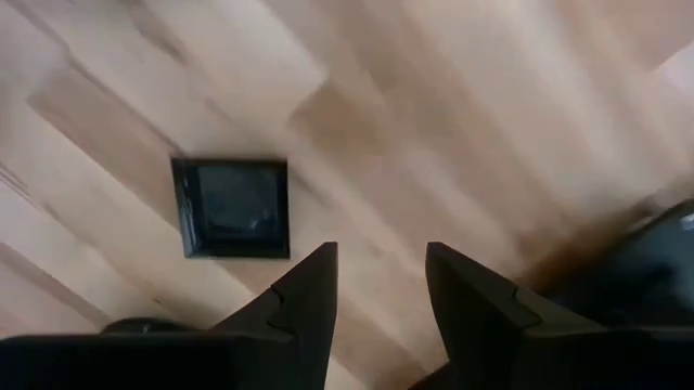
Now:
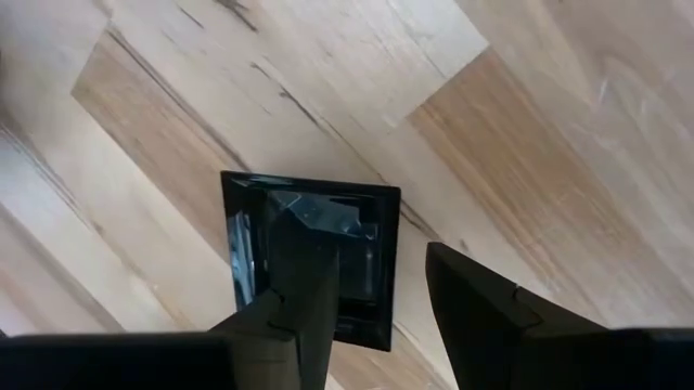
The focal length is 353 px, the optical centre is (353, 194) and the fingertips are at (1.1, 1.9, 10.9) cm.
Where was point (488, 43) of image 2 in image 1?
[328, 74]
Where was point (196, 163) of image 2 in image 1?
[142, 150]
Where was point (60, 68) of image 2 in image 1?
[15, 83]
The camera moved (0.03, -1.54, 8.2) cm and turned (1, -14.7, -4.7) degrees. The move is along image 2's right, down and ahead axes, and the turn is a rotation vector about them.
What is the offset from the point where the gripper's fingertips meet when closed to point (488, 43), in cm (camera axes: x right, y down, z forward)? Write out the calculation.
Same point in image 1: (328, 74)
Lens distortion: small
Corrected for the turn = (328, 74) rotated by (-1, 14.7, 4.7) degrees = (429, 81)
Shift in x = 429 − 488 = -59 px
Pixels from centre = 429 − 353 = 76 px
Depth = (focal length × move right − pixels from centre × move ahead) / shift = (353 × 0.03 − 76 × 8.2) / (-59) = (10.59 − 623.2) / (-59) = -612.61 / (-59) = 10.4 cm
Right of the camera = (x − centre x) × depth / focal length = (488 − 353) × 10.4 / 353 = 4.0 cm
Down from the camera = (y − centre y) × depth / focal length = (43 − 194) × 10.4 / 353 = -4.4 cm
From the fingertips = (right, down, depth) − fingertips = (4.0, -4.4, 10.4) − (1.1, 1.9, 10.9) = (2.9, -6.3, -0.5) cm
Would closing now pinch that exact spot? no
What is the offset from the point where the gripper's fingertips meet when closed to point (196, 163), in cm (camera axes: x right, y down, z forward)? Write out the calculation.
Same point in image 1: (142, 150)
Lens distortion: small
Corrected for the turn = (142, 150) rotated by (-1, 14.7, 4.7) degrees = (254, 149)
Shift in x = 254 − 196 = 58 px
Pixels from centre = 254 − 353 = -99 px
Depth = (focal length × move right − pixels from centre × move ahead) / shift = (353 × 0.03 − (-99) × 8.2) / 58 = (10.59 − (-811.8)) / 58 = 822.39 / 58 = 14.2 cm
Right of the camera = (x − centre x) × depth / focal length = (196 − 353) × 14.2 / 353 = -6.3 cm
Down from the camera = (y − centre y) × depth / focal length = (163 − 194) × 14.2 / 353 = -1.2 cm
From the fingertips = (right, down, depth) − fingertips = (-6.3, -1.2, 14.2) − (1.1, 1.9, 10.9) = (-7.4, -3.1, 3.3) cm
Would closing now pinch that exact spot? no
